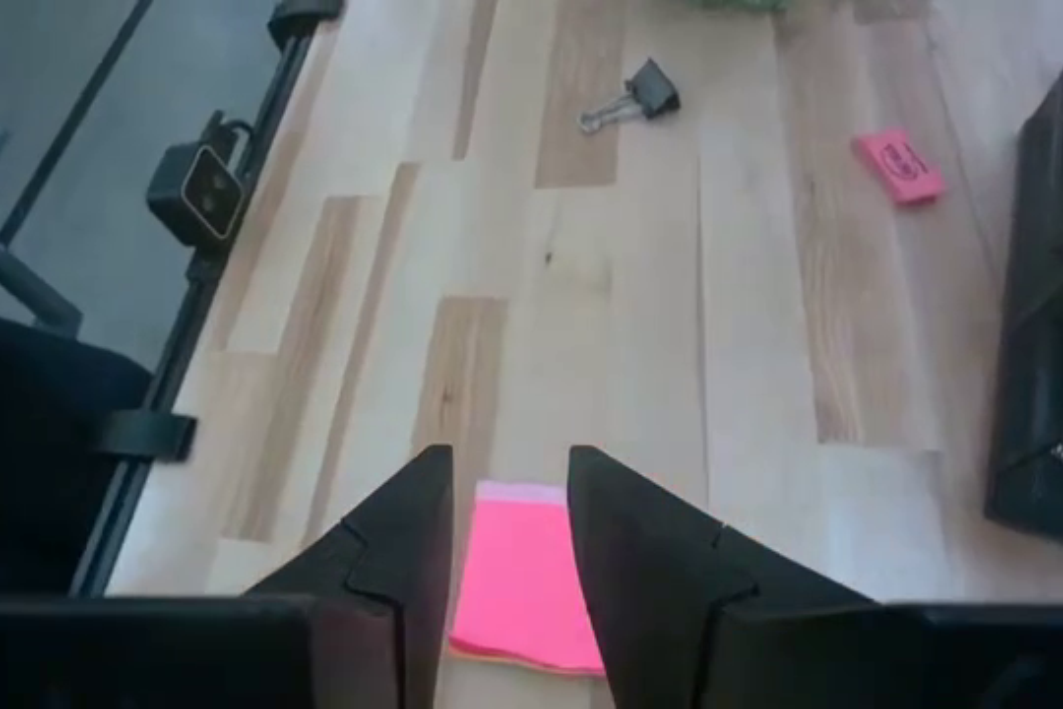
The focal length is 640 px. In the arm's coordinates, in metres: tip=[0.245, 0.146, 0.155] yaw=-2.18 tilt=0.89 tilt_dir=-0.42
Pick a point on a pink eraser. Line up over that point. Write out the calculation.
Pink eraser: pixel (910, 178)
Going straight down, the gripper lands at: (575, 612)
Error right in the picture ≈ 0.178 m
Error up in the picture ≈ 0.192 m
Picture right, in the arm's axes = (cos(yaw), sin(yaw)) = (cos(-2.18), sin(-2.18)) = (-0.572, -0.820)
Picture up, in the arm's axes = (-sin(yaw), cos(yaw)) = (0.820, -0.572)
Move = error right × picture right + error up × picture up = 0.178 × (-0.572, -0.820) + 0.192 × (0.820, -0.572) = (0.056, -0.256) m
Target = tip + move = (0.245, 0.146) + (0.056, -0.256) = (0.301, -0.110) m
Length of the move = √(0.056² + (-0.256)²) = 0.262 m
Lined up to begin with (within 0.02 m)? 0.262 ≥ 0.02, so no
